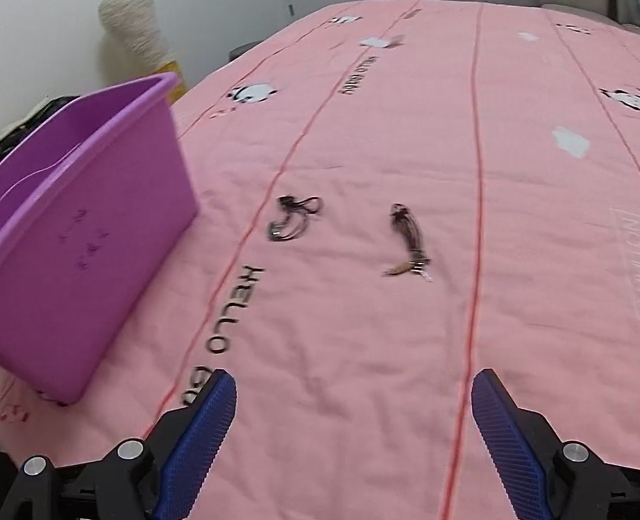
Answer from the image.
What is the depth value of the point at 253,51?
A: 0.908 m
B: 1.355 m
A: 0.908 m
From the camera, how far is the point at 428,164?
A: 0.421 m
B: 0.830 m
A: 0.421 m
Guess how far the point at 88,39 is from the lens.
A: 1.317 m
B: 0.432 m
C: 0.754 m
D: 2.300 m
A: 1.317 m
